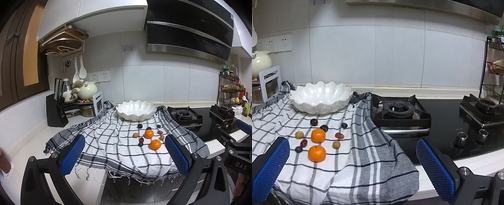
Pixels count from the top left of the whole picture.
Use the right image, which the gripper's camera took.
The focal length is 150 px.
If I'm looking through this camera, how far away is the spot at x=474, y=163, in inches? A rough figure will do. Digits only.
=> 14
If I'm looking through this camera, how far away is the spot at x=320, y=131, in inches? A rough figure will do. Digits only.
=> 17
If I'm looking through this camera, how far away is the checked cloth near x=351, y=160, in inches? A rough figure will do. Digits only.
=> 14
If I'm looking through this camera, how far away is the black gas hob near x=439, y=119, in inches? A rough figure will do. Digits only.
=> 23
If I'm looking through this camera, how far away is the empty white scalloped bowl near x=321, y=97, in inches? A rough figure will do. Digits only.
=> 28
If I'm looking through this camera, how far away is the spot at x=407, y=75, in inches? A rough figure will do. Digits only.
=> 31
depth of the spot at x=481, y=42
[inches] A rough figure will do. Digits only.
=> 29
